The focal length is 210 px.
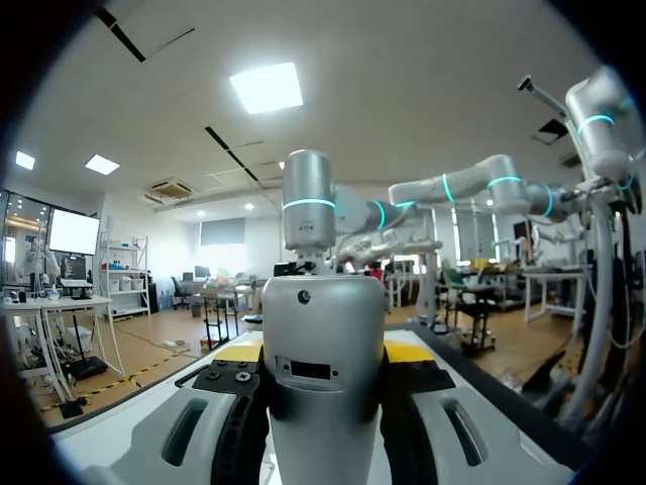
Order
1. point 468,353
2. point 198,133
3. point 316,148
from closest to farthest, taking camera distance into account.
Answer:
point 468,353
point 198,133
point 316,148

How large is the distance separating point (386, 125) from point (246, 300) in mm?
4069

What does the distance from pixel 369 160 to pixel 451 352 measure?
3.195m

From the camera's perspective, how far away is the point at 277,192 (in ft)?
13.622

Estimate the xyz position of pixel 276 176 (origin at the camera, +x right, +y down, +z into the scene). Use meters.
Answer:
(-0.922, -1.306, 3.569)

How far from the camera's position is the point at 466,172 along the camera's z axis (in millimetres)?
558

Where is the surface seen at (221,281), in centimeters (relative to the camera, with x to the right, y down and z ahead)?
(-117.0, 34.7, 213.3)

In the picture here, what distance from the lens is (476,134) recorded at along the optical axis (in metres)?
2.093

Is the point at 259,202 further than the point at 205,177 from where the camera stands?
Yes

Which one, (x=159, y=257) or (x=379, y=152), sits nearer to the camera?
(x=379, y=152)

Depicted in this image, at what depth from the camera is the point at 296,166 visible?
0.376m

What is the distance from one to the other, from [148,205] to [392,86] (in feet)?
17.860

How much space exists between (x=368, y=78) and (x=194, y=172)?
9.820 ft

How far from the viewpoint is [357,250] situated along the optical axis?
1830 millimetres

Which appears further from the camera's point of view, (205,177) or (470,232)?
(470,232)

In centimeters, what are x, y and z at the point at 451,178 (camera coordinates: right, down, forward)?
(41.2, -23.8, 59.9)

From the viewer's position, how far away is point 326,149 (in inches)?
110.57

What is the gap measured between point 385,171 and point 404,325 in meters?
3.326

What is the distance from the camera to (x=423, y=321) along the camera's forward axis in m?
2.167

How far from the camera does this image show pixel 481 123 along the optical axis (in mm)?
1837

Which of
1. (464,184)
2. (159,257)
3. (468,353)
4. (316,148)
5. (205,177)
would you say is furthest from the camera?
(159,257)

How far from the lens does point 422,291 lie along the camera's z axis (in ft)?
7.172

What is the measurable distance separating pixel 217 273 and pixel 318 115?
2.128m
